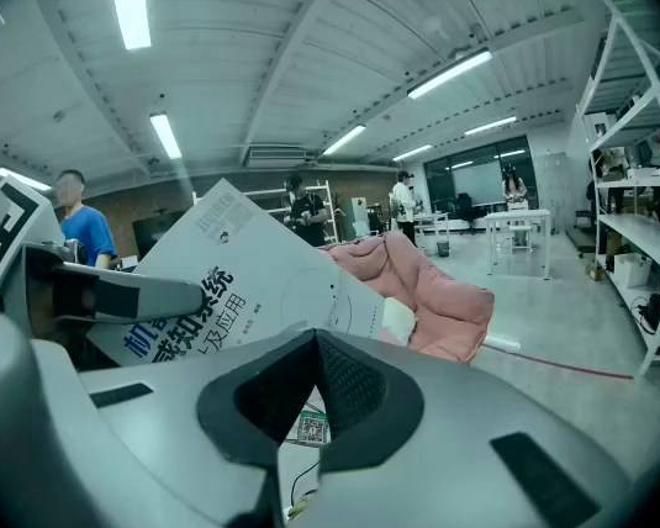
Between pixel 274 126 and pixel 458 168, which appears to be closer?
pixel 274 126

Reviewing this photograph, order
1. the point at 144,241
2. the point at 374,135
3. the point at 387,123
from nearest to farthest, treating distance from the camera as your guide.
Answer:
the point at 144,241 < the point at 387,123 < the point at 374,135

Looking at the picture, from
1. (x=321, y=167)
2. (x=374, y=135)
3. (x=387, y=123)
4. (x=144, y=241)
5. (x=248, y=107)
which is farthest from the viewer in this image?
(x=321, y=167)

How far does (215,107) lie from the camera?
5.855ft

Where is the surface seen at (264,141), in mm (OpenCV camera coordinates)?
(-1285, -2415, 3069)

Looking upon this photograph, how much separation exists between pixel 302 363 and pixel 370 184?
219.45 inches

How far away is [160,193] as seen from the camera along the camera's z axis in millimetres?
2735

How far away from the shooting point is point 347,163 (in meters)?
4.650

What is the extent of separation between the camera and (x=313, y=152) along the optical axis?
4046mm

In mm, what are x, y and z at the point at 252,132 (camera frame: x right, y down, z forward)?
(-1276, -2153, 2463)

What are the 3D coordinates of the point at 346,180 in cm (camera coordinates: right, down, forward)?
(45.6, -225.5, 473.3)

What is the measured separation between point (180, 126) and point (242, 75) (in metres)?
1.352

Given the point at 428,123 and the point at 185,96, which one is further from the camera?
the point at 428,123

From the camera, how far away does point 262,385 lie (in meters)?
0.067

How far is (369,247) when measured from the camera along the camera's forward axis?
1.080 m

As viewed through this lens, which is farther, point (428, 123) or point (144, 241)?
point (428, 123)

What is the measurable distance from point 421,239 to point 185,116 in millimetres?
4917

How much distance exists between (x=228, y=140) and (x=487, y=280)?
4621 mm

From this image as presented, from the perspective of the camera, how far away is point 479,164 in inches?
155.87

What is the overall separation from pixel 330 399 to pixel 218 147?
4097 mm

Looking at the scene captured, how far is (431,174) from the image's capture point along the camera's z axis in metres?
4.811

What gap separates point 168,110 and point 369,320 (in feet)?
10.693

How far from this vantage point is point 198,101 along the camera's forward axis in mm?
1543
